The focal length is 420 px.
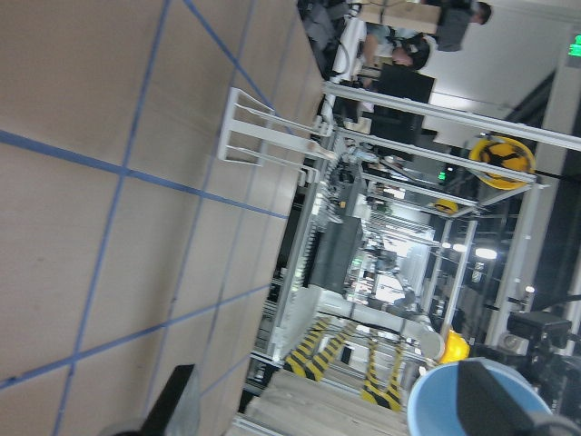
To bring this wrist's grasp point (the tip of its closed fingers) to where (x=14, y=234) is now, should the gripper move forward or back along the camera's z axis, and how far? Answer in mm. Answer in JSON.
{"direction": "forward", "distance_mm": 177}

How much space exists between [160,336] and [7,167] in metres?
0.326

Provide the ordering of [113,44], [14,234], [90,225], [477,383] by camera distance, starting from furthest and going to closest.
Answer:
1. [90,225]
2. [113,44]
3. [14,234]
4. [477,383]

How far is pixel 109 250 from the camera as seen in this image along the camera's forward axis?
437 millimetres

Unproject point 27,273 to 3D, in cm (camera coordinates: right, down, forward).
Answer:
(-22.5, 4.6, 35.6)

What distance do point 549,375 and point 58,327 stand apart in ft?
1.524

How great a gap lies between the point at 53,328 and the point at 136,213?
139mm

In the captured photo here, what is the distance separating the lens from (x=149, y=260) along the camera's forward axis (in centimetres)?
50.7

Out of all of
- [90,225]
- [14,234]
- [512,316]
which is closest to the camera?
[14,234]

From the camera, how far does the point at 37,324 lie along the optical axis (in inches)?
14.92

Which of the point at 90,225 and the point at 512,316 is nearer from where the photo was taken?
the point at 90,225

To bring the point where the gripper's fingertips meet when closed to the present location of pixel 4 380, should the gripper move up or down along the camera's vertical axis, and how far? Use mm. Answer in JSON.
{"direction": "down", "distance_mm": 82}

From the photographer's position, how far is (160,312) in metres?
0.558

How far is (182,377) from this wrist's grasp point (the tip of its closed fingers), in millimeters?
55

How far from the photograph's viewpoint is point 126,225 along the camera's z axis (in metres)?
0.452

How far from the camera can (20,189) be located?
33.1cm

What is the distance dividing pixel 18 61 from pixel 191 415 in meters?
0.299

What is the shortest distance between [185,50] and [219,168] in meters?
0.178

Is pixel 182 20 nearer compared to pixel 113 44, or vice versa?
pixel 113 44

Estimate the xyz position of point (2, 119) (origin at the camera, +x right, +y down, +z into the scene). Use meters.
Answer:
(-0.212, -0.073, 0.306)

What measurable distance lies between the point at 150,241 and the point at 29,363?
17.2 cm

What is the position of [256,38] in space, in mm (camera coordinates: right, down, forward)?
(-53, -262, 610)

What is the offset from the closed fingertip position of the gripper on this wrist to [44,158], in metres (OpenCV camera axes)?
(-0.216, -0.107, 0.183)

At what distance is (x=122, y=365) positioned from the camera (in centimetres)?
50.9

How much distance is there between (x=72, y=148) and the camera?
0.365 meters

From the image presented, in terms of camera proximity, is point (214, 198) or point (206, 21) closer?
point (206, 21)

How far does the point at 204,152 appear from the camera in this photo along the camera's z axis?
0.556 meters
